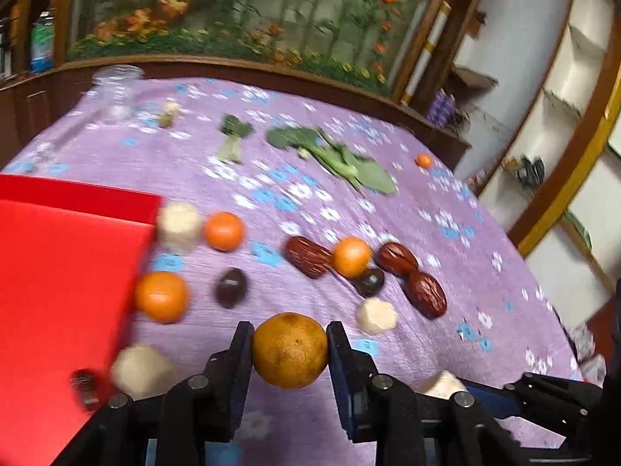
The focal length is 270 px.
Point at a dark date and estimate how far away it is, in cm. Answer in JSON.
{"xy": [309, 257], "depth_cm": 21.8}
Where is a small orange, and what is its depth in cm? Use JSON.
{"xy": [225, 229], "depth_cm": 21.0}
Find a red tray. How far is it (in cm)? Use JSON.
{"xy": [72, 269], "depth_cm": 15.9}
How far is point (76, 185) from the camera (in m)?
0.175
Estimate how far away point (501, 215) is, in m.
1.180
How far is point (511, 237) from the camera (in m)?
1.059
